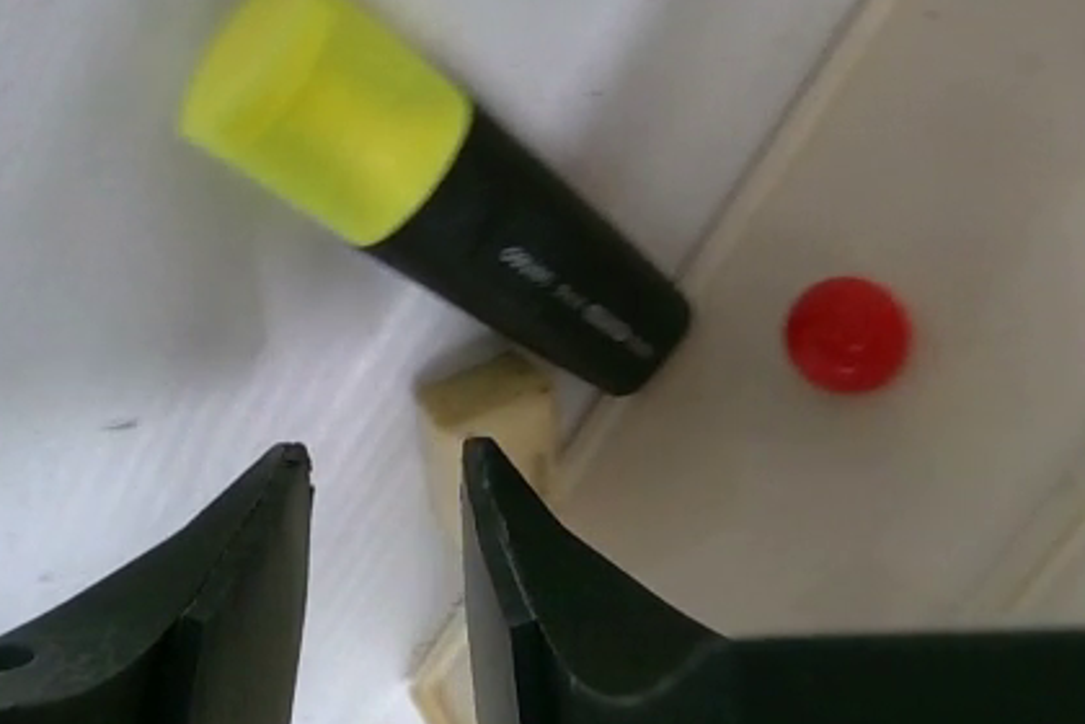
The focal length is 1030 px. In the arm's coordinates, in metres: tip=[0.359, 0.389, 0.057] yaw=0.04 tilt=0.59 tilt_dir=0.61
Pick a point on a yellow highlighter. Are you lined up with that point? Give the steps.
Yellow highlighter: pixel (417, 182)
Going straight down, the gripper lands at: (311, 373)
Offset right in the image: about 0.012 m
Offset up in the image: about 0.038 m
Image right, in the arm's axes = (cos(yaw), sin(yaw)) = (cos(0.04), sin(0.04)) = (0.999, 0.040)
Image up, in the arm's axes = (-sin(yaw), cos(yaw)) = (-0.040, 0.999)
Move = offset right * image right + offset up * image up = 0.012 * (0.999, 0.040) + 0.038 * (-0.040, 0.999) = (0.010, 0.038) m
Goal = tip + move = (0.359, 0.389) + (0.010, 0.038) = (0.369, 0.427) m
Length of the move = sqrt(0.010^2 + 0.038^2) = 0.039 m
Lined up (within 0.02 m)? 0.039 >= 0.02, so no
